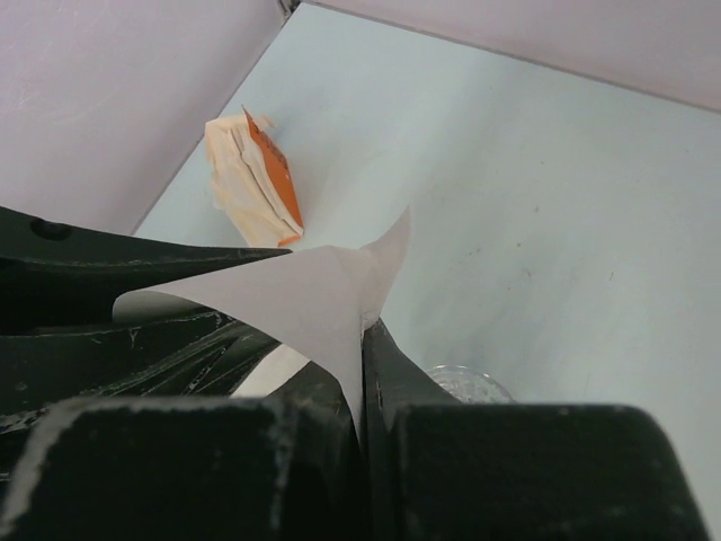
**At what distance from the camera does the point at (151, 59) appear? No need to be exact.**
26 inches

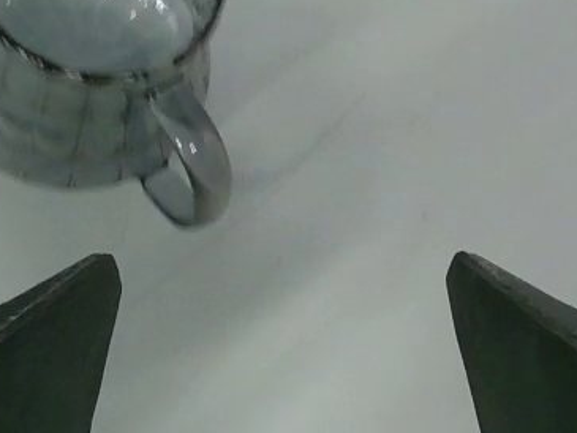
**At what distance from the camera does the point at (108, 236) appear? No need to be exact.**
10 inches

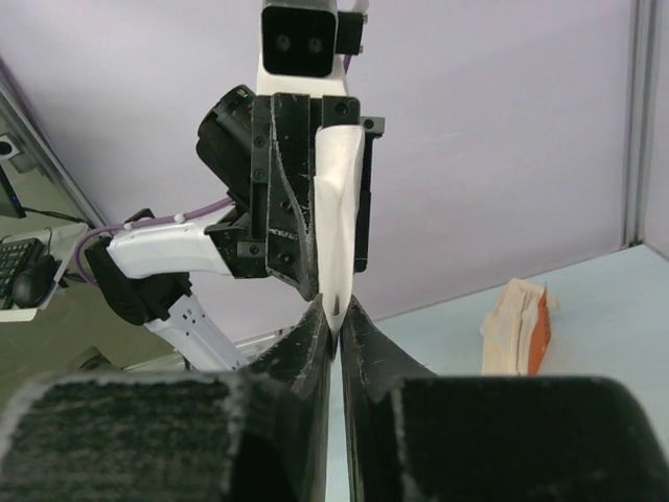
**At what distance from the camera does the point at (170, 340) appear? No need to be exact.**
22 inches

